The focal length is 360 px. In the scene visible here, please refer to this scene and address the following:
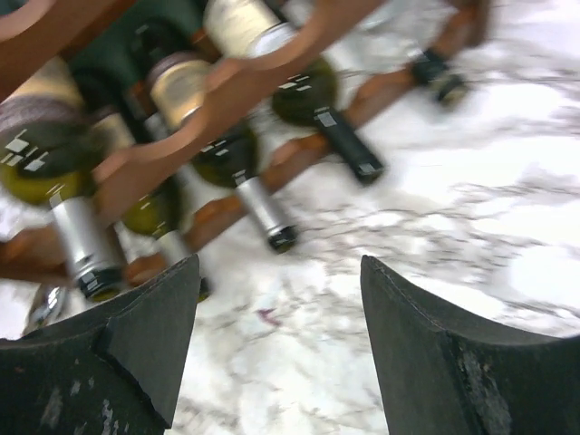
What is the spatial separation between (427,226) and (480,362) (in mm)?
263

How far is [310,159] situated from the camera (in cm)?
34.6

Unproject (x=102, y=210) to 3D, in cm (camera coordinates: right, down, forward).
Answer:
(-13.6, -0.7, 25.2)

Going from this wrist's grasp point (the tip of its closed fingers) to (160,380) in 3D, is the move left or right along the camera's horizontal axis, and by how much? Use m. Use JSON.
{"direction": "left", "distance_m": 0.034}

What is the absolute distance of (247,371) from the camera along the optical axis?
0.320 metres

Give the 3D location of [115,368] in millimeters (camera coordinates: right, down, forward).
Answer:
(-40, 34, 79)

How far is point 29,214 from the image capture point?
49.5cm

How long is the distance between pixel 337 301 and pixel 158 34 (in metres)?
0.323

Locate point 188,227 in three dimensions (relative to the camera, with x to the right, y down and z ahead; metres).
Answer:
(-0.103, 0.007, 0.352)

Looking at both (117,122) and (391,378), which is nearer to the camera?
(391,378)

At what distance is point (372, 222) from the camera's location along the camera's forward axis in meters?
0.320

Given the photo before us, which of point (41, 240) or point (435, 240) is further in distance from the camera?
point (435, 240)

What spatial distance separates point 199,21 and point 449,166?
12.19 inches

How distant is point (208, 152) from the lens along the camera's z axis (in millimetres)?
325

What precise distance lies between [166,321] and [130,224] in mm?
269

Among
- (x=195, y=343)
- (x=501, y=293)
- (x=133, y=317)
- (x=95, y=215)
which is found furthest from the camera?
(x=195, y=343)

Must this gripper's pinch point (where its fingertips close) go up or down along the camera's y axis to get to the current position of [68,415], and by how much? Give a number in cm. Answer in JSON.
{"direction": "down", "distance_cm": 1.7}

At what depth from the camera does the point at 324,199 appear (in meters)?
0.342

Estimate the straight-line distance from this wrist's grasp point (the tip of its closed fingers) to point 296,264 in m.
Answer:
0.186

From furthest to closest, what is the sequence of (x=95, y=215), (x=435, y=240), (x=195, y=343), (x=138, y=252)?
1. (x=138, y=252)
2. (x=195, y=343)
3. (x=435, y=240)
4. (x=95, y=215)

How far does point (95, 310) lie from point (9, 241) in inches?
8.55

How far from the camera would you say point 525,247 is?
272 mm

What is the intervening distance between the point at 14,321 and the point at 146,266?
24.2 centimetres

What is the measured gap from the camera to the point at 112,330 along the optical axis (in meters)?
0.079

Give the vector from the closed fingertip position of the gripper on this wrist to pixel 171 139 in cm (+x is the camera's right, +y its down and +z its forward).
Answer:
(-8.0, -7.7, 10.2)

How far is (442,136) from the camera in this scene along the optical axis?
32.0 cm

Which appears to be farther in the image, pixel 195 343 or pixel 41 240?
pixel 195 343
